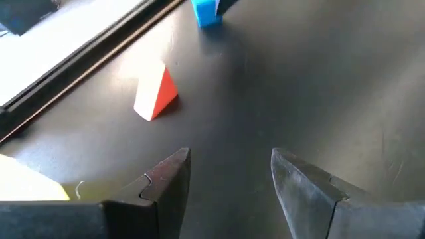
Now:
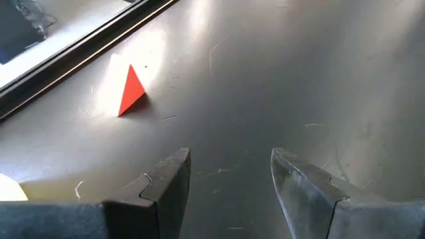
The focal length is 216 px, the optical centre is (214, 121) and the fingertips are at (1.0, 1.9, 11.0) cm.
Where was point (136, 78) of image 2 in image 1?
[170, 80]
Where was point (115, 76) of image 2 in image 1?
[149, 79]
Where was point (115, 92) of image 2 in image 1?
[149, 96]
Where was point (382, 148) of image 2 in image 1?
out of view
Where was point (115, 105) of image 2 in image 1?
[149, 109]
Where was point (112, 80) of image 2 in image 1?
[146, 85]
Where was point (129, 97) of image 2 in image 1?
[163, 100]
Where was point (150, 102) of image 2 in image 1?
[182, 104]
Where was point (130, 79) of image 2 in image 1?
[164, 82]
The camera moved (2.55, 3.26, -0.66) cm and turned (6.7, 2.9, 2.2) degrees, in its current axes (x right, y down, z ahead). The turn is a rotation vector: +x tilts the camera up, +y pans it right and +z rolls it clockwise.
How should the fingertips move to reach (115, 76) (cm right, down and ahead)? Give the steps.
In image 1: (149, 79)
Lens distortion: small
With the camera's turn undone = (149, 79) rotated by (-6.7, -2.9, -2.2) degrees = (137, 107)
Shift in y = 107 - 76 = 31 px
Pixels from centre = 107 - 121 = -14 px
Depth = (focal length * move down - pixels from centre * move ahead) / shift = (216 * 3.26 - (-14) * (-0.66)) / 31 = (704.16 - 9.24) / 31 = 694.92 / 31 = 22.4 cm
Right of the camera = (x - centre x) * depth / focal length = (115 - 214) * 22.4 / 216 = -10.3 cm
Down from the camera = (y - centre y) * depth / focal length = (76 - 121) * 22.4 / 216 = -4.7 cm
Offset = (right, down, depth) - fingertips = (-10.3, -4.7, 22.4) - (1.0, 1.9, 11.0) = (-11.3, -6.6, 11.4) cm
Is that point where the fingertips would close? no
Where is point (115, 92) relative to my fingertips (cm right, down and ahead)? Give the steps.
In image 1: (149, 96)
Lens distortion: small
With the camera's turn undone = (149, 96) rotated by (-6.7, -2.9, -2.2) degrees = (137, 124)
Shift in y = 124 - 92 = 32 px
Pixels from centre = 124 - 121 = 3 px
Depth = (focal length * move down - pixels from centre * move ahead) / shift = (216 * 3.26 - 3 * (-0.66)) / 32 = (704.16 - (-1.98)) / 32 = 706.14 / 32 = 22.1 cm
Right of the camera = (x - centre x) * depth / focal length = (115 - 214) * 22.1 / 216 = -10.1 cm
Down from the camera = (y - centre y) * depth / focal length = (92 - 121) * 22.1 / 216 = -3.0 cm
Offset = (right, down, depth) - fingertips = (-10.1, -3.0, 22.1) - (1.0, 1.9, 11.0) = (-11.1, -4.9, 11.1) cm
Is that point where the fingertips would close? no
